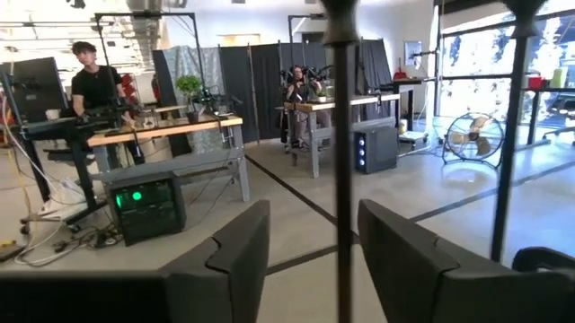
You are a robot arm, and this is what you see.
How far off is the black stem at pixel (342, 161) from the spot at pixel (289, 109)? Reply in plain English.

Between the spot at pixel (289, 109) and the black stem at pixel (342, 161), the distance is 3.57 m.

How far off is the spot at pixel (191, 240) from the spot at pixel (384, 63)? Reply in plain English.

Between the spot at pixel (384, 63) and the spot at pixel (191, 240), the distance is 3.60 m.

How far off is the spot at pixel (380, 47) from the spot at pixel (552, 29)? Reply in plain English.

Between the spot at pixel (552, 29) and the spot at pixel (380, 47), the distance is 2.00 m.

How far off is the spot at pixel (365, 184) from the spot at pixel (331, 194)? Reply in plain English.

Between the spot at pixel (331, 194) and the spot at pixel (365, 184), the distance is 0.41 m.

